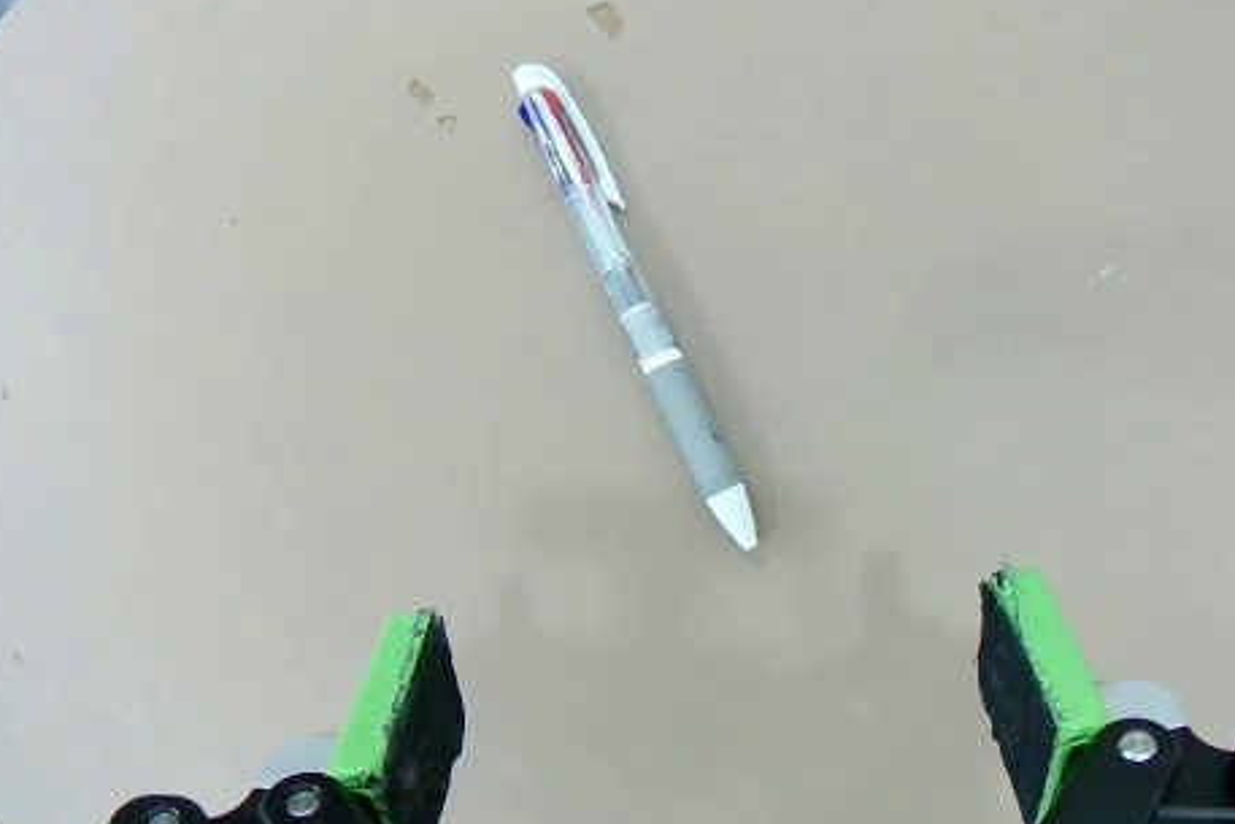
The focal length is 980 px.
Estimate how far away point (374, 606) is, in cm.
26.0
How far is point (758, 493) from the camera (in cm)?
24.6
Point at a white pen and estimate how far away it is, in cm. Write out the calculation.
Pixel: (633, 303)
Edge pixels: (530, 67), (754, 547)
Size in pixels = √((754 - 530)² + (547 - 67)²) = 530 px
True size ≈ 14.1 cm
Depth = focal length × true size / size in pixels = 980 × 14.1 / 530 = 26.1 cm
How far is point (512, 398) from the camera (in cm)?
25.9
